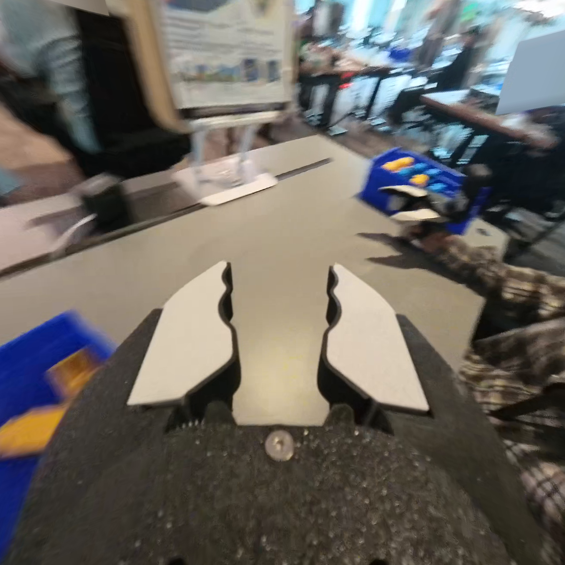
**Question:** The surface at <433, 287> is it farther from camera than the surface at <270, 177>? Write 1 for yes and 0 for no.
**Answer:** 0

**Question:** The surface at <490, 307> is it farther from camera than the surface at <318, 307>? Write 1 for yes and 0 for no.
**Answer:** 1

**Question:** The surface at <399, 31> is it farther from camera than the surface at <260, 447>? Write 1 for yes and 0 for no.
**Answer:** 1

